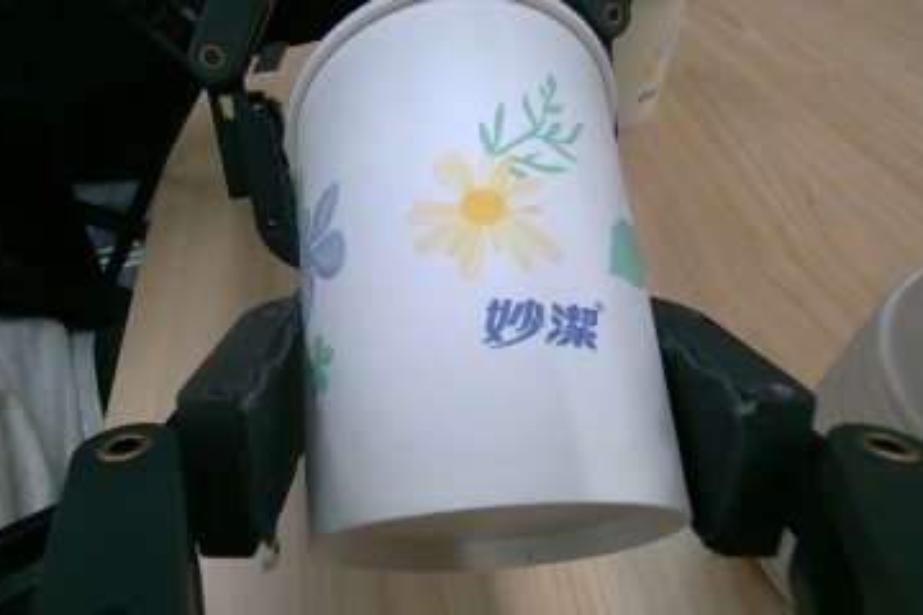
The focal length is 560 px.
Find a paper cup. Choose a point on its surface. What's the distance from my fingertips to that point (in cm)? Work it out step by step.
Where the fingertips would meet: at (465, 339), depth: about 11.2 cm
Paper cup: at (493, 457), depth: about 6.4 cm
Forward = object depth - fingertip depth = 6.4 - 11.2 = -4.8 cm
Right of the fingertips: about -0.1 cm
Down from the fingertips: about 1.1 cm
Straight-line distance = sqrt(forward^2 + right^2 + down^2) = sqrt((-4.8)^2 + (-0.1)^2 + 1.1^2) = 4.9 cm
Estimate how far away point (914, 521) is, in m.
0.053
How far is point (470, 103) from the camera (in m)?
0.081
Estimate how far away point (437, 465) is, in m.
0.065
